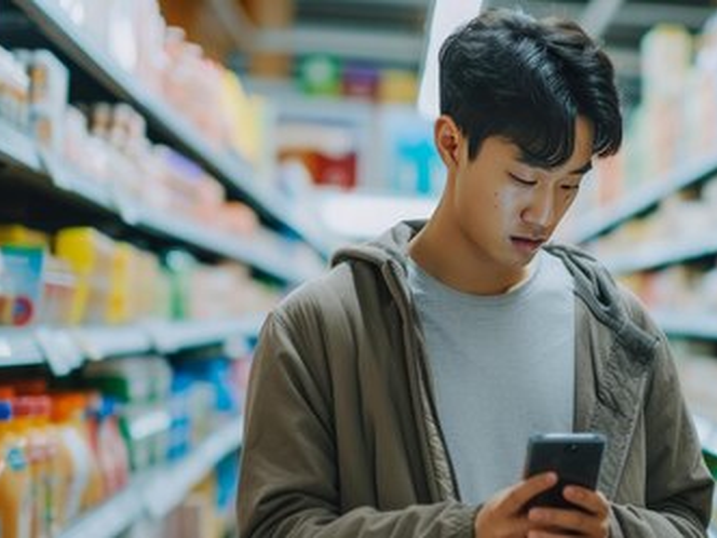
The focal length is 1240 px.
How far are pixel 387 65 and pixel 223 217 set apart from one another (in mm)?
3690

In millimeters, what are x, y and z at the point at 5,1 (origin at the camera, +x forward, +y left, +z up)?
(2492, 682, 520)

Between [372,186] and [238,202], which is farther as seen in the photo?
[372,186]

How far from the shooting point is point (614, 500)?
1.49 m

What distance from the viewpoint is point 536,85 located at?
4.74 feet

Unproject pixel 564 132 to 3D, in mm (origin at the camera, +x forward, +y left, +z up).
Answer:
(1448, -242, 160)

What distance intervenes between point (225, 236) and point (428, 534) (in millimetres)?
3732

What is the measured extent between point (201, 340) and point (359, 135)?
4.59 m

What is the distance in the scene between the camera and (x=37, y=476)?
235 centimetres

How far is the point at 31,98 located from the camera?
2.46m

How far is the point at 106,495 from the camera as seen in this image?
9.76ft

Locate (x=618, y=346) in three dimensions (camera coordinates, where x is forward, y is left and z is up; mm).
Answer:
(1568, -332, -100)

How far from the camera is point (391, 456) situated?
147 centimetres

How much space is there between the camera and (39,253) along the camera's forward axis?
99.9 inches

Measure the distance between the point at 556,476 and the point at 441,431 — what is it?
26 cm

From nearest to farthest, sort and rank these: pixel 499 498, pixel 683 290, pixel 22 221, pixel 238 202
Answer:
pixel 499 498 → pixel 22 221 → pixel 683 290 → pixel 238 202

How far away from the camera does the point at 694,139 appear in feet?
15.0

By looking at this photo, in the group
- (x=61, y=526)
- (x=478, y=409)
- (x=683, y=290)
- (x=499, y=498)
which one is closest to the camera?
(x=499, y=498)

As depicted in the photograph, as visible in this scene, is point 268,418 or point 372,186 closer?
point 268,418

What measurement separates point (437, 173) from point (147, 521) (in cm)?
583

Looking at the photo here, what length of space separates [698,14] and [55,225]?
4.44 metres

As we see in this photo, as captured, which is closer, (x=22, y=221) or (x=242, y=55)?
(x=22, y=221)

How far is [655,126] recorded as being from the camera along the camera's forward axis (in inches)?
210
